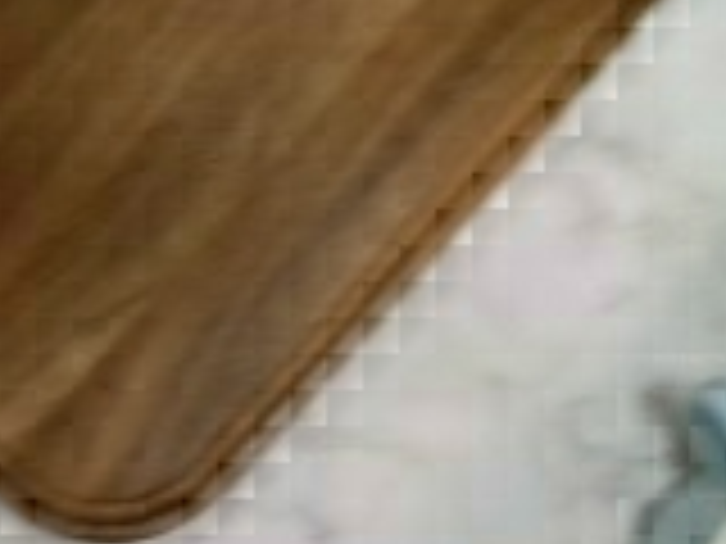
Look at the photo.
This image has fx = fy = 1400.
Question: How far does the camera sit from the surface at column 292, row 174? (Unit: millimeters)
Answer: 493

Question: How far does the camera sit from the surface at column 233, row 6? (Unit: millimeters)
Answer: 494

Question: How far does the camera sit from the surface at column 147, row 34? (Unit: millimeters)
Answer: 489

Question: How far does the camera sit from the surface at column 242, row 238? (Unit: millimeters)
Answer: 490

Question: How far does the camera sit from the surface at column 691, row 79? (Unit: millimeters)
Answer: 532

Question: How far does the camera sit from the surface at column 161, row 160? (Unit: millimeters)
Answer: 488

